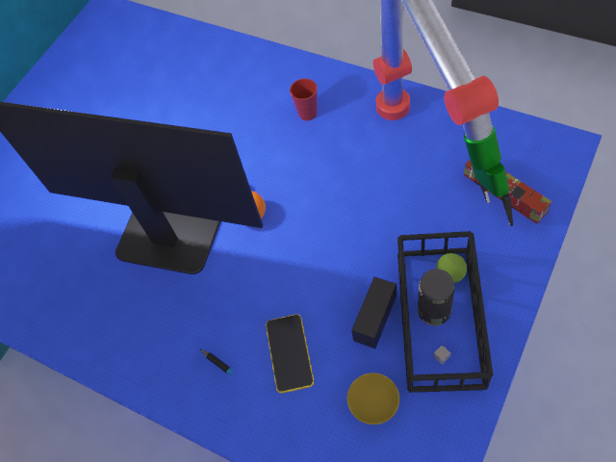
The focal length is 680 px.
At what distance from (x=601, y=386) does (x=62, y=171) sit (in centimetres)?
157.2

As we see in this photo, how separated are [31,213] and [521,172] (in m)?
1.178

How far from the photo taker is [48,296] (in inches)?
61.35

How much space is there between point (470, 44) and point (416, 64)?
9.00 inches

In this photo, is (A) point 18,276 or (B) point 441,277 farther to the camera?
(A) point 18,276

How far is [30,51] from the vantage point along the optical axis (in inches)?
75.23

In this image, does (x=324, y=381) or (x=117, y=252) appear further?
(x=117, y=252)

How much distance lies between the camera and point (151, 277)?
1.552 metres

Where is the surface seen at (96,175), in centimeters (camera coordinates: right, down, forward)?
(-43.7, -11.5, 141.7)

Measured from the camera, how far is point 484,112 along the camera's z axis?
1169mm

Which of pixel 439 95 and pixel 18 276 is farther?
pixel 439 95

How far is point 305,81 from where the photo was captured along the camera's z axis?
5.500 feet

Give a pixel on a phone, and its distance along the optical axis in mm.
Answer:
(289,353), 1414 mm

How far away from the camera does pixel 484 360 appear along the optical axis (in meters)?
1.339

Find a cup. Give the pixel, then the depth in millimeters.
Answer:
[301,93], 1707 millimeters

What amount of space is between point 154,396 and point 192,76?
87.3 cm

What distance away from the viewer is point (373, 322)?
1368 millimetres

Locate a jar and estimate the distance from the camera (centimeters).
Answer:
[435,296], 130.0 centimeters

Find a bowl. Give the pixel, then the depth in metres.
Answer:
(372, 398), 1.351 metres

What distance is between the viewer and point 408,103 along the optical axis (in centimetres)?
167.3

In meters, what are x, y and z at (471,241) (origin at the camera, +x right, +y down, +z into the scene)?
(0.335, 0.021, 1.408)
